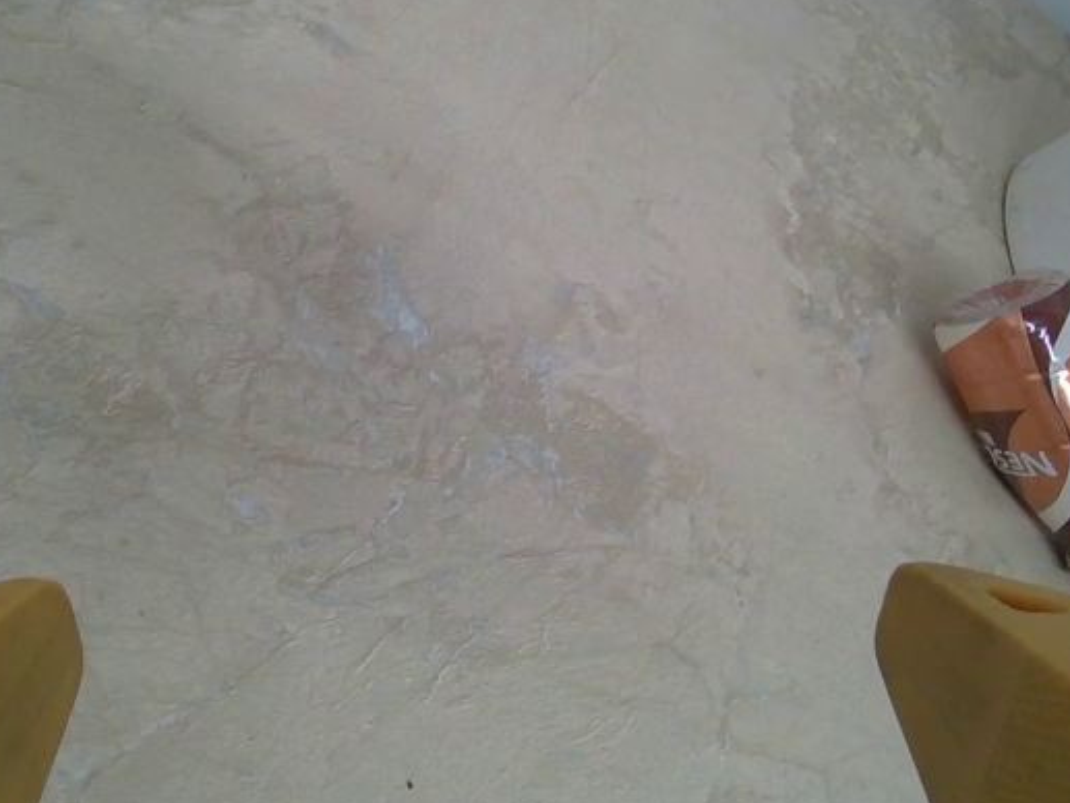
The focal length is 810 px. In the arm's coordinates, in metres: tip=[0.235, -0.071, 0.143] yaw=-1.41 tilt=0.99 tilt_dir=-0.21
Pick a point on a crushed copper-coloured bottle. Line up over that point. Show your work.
Crushed copper-coloured bottle: at (1035, 371)
Spot straight below the gripper: (212, 648)
Error right in the picture ≈ 0.307 m
Error up in the picture ≈ 0.110 m
Picture right, in the arm's axes = (cos(yaw), sin(yaw)) = (cos(-1.41), sin(-1.41)) = (0.160, -0.987)
Picture up, in the arm's axes = (-sin(yaw), cos(yaw)) = (0.987, 0.160)
Move = error right × picture right + error up × picture up = 0.307 × (0.160, -0.987) + 0.110 × (0.987, 0.160) = (0.158, -0.285) m
Goal = tip + move = (0.235, -0.071) + (0.158, -0.285) = (0.393, -0.356) m
Distance to move = √(0.158² + (-0.285)²) = 0.326 m
Already lined up (within 0.02 m)? 0.326 ≥ 0.02, so no
